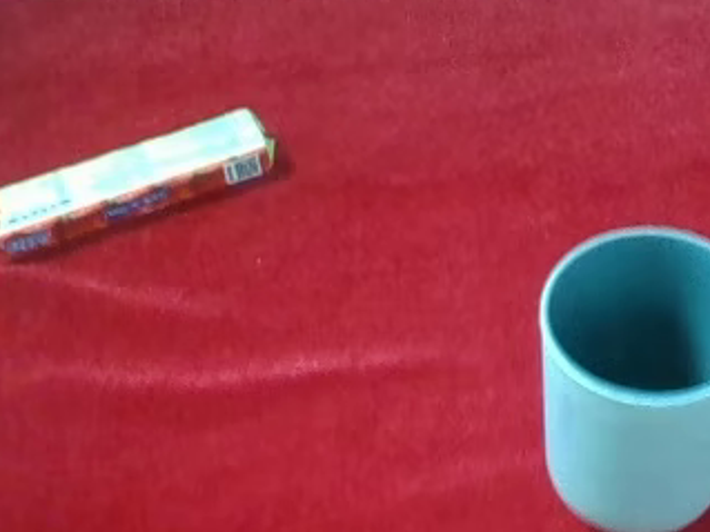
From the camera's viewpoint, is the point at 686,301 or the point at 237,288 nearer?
the point at 686,301

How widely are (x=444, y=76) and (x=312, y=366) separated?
0.591 ft

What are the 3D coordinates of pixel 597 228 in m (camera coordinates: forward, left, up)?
(0.590, -0.107, 0.017)

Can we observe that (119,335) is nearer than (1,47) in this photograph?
Yes

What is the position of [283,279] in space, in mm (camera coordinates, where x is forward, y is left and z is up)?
(590, 31, -6)

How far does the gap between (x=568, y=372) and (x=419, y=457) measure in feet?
0.40

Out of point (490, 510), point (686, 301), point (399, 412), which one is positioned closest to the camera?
point (686, 301)

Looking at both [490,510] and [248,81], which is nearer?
[490,510]

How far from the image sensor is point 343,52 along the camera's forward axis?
2.236 feet

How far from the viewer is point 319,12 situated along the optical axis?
0.70 meters

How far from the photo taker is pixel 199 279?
59.4 cm

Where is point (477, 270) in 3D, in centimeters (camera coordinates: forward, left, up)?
(58.2, -5.3, -0.2)

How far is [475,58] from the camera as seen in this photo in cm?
66.9

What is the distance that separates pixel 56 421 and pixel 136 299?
0.07 m

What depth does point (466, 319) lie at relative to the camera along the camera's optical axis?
56.5 centimetres

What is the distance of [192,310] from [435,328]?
4.09 inches

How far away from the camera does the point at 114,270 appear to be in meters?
0.60

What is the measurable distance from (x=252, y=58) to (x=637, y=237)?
29.1 cm

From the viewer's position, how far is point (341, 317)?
573mm

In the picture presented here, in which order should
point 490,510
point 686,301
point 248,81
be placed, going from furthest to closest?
1. point 248,81
2. point 490,510
3. point 686,301

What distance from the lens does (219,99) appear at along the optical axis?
0.67 meters

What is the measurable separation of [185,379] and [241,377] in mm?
23

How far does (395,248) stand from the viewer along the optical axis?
596mm
